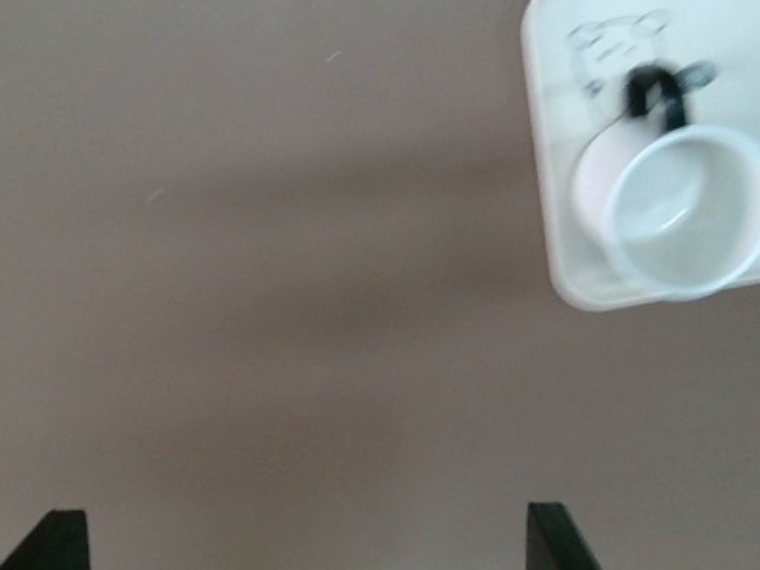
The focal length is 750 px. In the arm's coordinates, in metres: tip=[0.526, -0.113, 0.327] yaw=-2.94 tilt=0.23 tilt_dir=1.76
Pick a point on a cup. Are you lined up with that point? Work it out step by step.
Cup: at (674, 196)
Going straight down, the gripper lands at: (343, 180)
Offset right in the image ≈ 0.217 m
Offset up in the image ≈ -0.016 m
Image right, in the arm's axes = (cos(yaw), sin(yaw)) = (cos(-2.94), sin(-2.94)) = (-0.980, -0.200)
Image up, in the arm's axes = (-sin(yaw), cos(yaw)) = (0.200, -0.980)
Move = offset right * image right + offset up * image up = 0.217 * (-0.980, -0.200) + (-0.016) * (0.200, -0.980) = (-0.216, -0.028) m
New position = tip + move = (0.526, -0.113) + (-0.216, -0.028) = (0.310, -0.141) m
Distance to move = sqrt((-0.216)^2 + (-0.028)^2) = 0.218 m
Lined up (within 0.02 m)? 0.218 >= 0.02, so no
